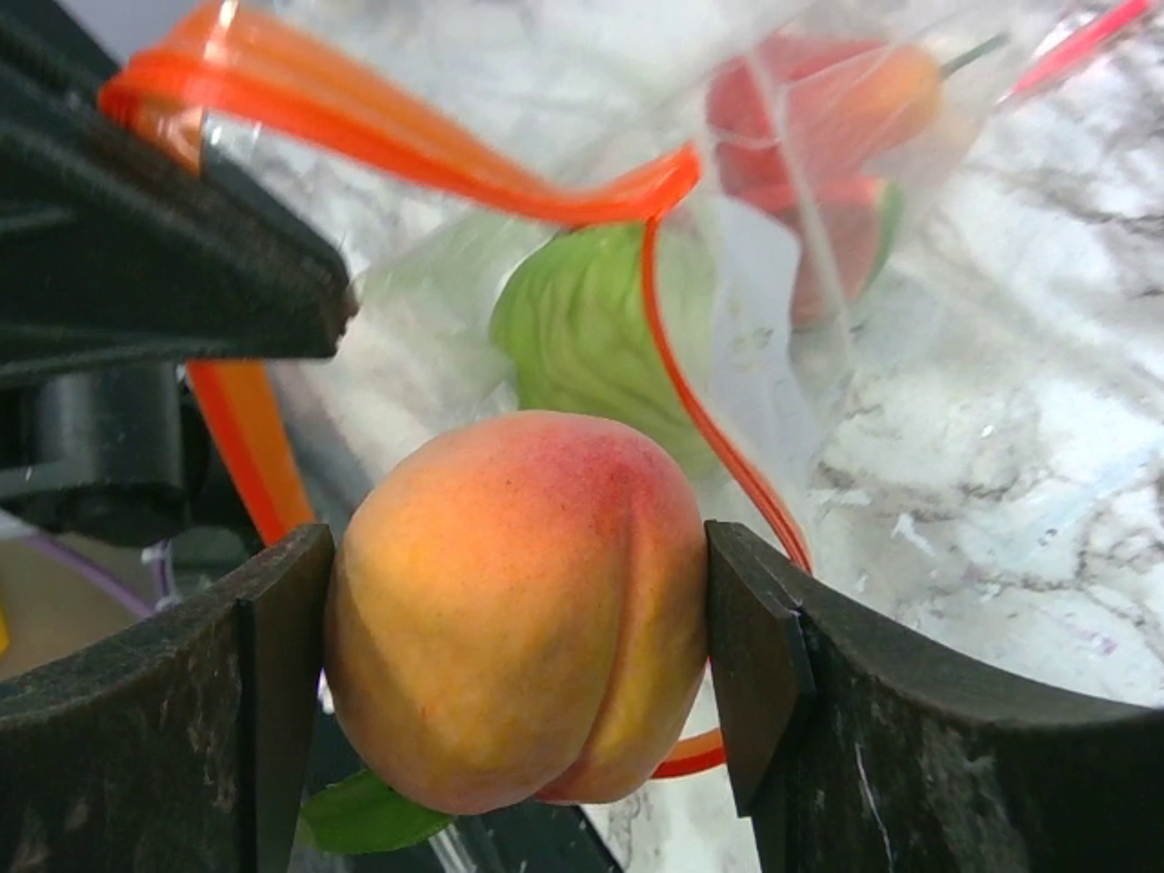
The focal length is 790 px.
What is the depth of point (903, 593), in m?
0.282
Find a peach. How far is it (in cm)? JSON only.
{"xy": [517, 637], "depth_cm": 11.8}
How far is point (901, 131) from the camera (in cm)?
30.4
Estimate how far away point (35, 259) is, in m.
0.105
